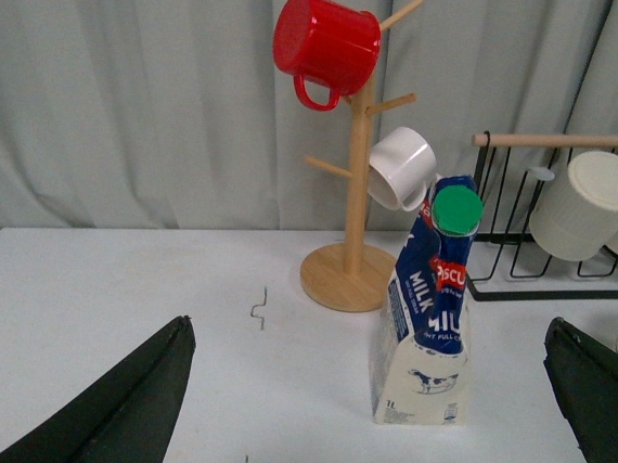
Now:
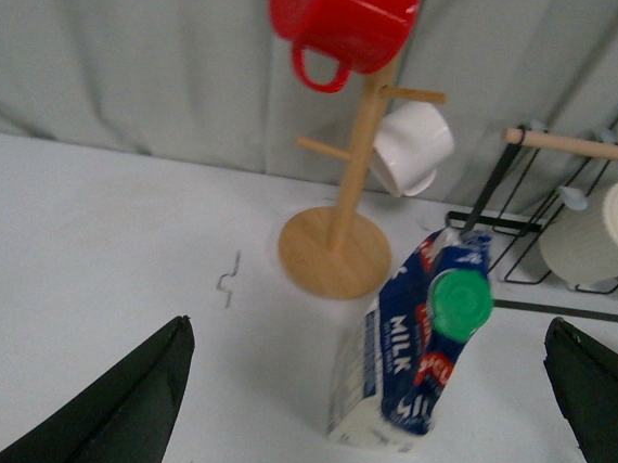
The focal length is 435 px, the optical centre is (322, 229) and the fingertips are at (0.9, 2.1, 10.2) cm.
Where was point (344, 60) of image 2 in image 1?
[334, 85]
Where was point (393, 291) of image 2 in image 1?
[407, 257]
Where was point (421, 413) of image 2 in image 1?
[450, 328]
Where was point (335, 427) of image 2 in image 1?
[380, 399]
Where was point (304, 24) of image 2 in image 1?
[300, 57]
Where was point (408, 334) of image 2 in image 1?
[426, 283]
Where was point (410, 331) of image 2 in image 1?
[427, 280]
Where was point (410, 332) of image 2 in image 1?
[428, 281]
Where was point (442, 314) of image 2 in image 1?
[444, 219]
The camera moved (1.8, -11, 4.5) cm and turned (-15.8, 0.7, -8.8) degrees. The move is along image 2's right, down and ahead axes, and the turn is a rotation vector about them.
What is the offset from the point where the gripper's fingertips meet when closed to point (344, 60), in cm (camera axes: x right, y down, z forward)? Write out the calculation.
In image 1: (334, 85)
Lens distortion: small
Without the rotation = (334, 85) rotated by (15.8, -0.7, 8.8) degrees = (365, -61)
Shift in y = -61 - 60 = -121 px
Pixels from centre = -61 - 229 = -290 px
Depth = (focal length * move down - pixels from centre * move ahead) / shift = (435 * (-11) - (-290) * 4.5) / (-121) = (-4785 - (-1305)) / (-121) = -3480 / (-121) = 28.8 cm
Right of the camera = (x - centre x) * depth / focal length = (344 - 322) * 28.8 / 435 = 1.5 cm
Down from the camera = (y - centre y) * depth / focal length = (60 - 229) * 28.8 / 435 = -11.2 cm
Offset = (right, down, depth) - fingertips = (1.5, -11.2, 28.8) - (0.9, 2.1, 10.2) = (0.6, -13.3, 18.6) cm
Would closing now pinch that exact spot? no
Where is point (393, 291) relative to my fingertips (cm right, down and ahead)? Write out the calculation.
In image 1: (407, 257)
Lens distortion: small
Without the rotation = (407, 257) rotated by (15.8, -0.7, 8.8) degrees = (407, 149)
Shift in y = 149 - 291 = -142 px
Pixels from centre = 149 - 229 = -80 px
Depth = (focal length * move down - pixels from centre * move ahead) / shift = (435 * (-11) - (-80) * 4.5) / (-142) = (-4785 - (-360)) / (-142) = -4425 / (-142) = 31.2 cm
Right of the camera = (x - centre x) * depth / focal length = (393 - 322) * 31.2 / 435 = 5.1 cm
Down from the camera = (y - centre y) * depth / focal length = (291 - 229) * 31.2 / 435 = 4.4 cm
Offset = (right, down, depth) - fingertips = (5.1, 4.4, 31.2) - (0.9, 2.1, 10.2) = (4.2, 2.3, 21.0) cm
Would closing now pinch that exact spot? no
